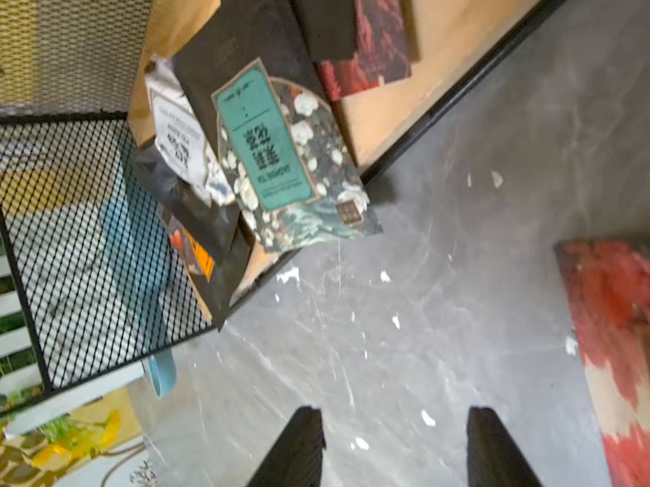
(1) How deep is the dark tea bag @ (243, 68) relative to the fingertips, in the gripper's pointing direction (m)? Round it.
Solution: 0.09
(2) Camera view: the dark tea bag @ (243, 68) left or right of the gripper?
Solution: left
